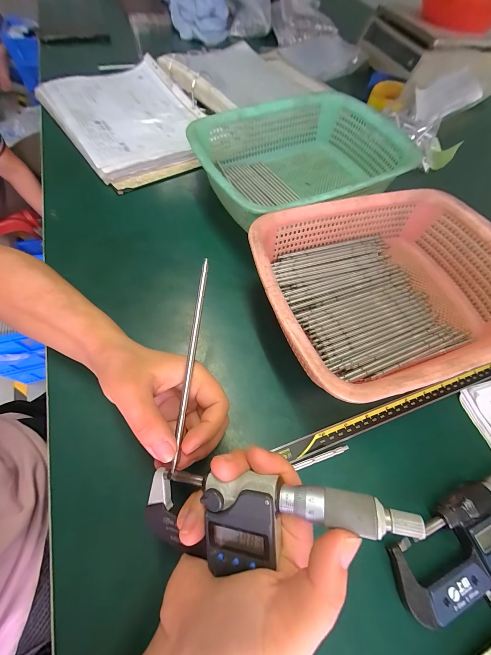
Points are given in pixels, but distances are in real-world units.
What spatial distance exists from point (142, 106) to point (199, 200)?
0.250m

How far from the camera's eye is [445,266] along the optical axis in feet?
1.141

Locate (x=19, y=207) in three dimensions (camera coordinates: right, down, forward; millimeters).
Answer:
(-850, -451, 943)

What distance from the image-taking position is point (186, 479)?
6.38 inches

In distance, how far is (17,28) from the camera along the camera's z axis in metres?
1.054

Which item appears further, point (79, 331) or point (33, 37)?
point (33, 37)

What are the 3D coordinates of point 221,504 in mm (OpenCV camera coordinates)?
(-14, 100, 142)

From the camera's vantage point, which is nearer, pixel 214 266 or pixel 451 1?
pixel 214 266

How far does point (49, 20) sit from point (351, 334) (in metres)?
1.032

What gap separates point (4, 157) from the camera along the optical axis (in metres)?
0.804

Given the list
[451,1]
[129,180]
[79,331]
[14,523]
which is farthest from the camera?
[451,1]

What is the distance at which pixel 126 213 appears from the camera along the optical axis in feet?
1.210

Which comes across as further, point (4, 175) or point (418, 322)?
point (4, 175)

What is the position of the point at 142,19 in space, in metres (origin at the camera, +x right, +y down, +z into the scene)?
(-0.275, -0.820, 0.668)

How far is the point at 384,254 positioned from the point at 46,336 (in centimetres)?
41.3

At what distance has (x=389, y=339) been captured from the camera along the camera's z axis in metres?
0.283

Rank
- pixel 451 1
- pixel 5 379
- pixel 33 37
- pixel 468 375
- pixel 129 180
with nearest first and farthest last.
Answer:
pixel 468 375, pixel 129 180, pixel 451 1, pixel 5 379, pixel 33 37

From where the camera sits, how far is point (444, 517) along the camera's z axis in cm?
21.2

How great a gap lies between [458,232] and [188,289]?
355 millimetres

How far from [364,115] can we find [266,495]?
53.6 centimetres

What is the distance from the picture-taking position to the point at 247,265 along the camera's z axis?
32.9 centimetres

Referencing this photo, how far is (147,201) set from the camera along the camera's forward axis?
386 mm

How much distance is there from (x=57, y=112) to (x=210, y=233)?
0.342 metres
